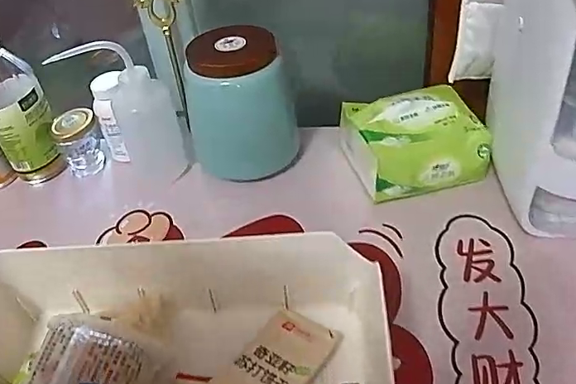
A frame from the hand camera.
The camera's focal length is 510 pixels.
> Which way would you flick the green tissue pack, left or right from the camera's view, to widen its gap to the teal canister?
right
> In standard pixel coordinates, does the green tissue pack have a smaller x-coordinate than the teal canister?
no
